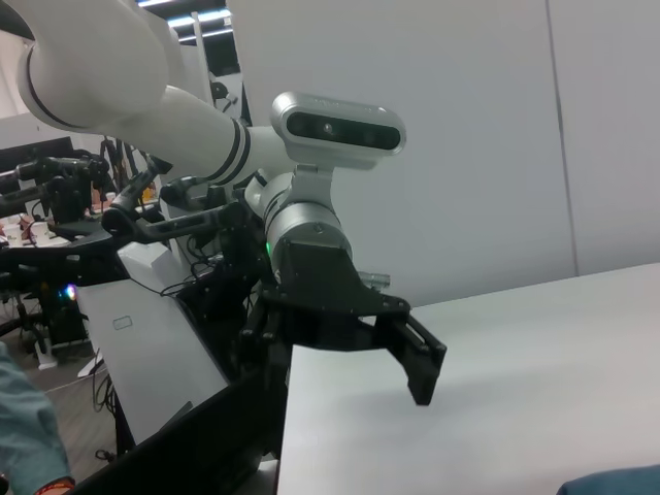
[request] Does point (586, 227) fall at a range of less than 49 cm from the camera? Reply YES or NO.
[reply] NO
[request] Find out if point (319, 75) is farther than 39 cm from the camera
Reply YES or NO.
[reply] YES
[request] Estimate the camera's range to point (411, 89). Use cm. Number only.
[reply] 80.4
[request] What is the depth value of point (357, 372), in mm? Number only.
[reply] 612
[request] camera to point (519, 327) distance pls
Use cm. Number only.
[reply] 65.5
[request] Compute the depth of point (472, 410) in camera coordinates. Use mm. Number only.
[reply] 489
